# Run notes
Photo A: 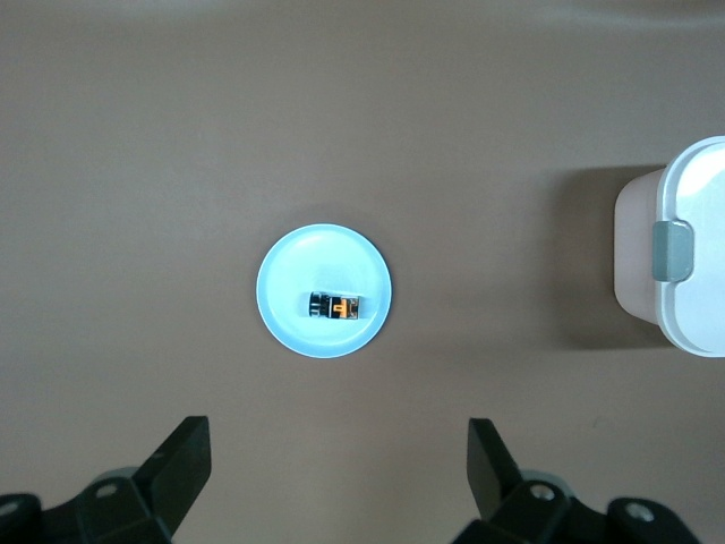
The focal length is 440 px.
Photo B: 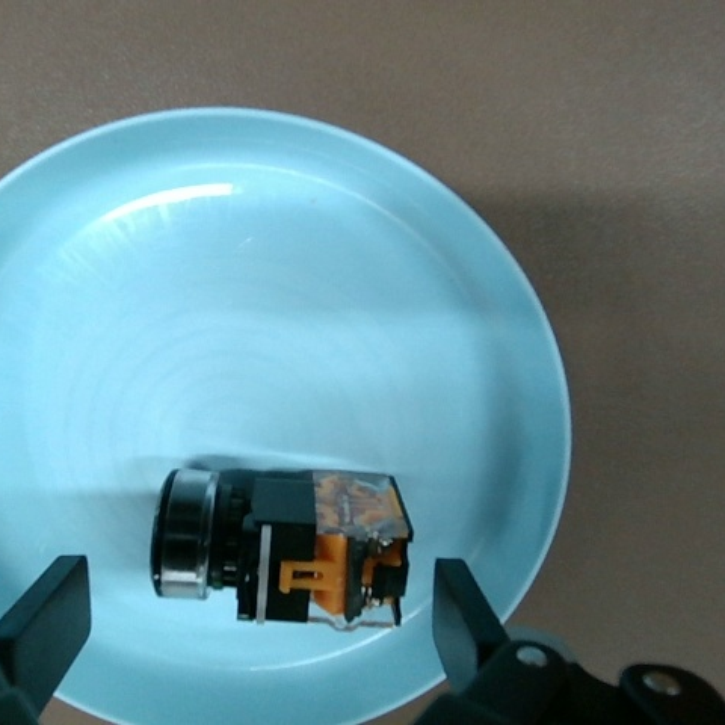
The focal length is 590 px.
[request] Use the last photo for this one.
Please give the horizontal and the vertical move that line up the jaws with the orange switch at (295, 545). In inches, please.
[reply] 0.4 inches right / 0.8 inches up
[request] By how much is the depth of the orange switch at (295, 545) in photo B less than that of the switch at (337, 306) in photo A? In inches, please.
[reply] 17.4 inches
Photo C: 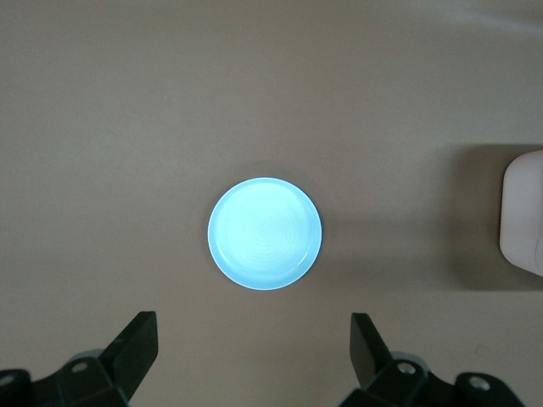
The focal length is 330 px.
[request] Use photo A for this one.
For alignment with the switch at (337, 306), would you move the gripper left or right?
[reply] left
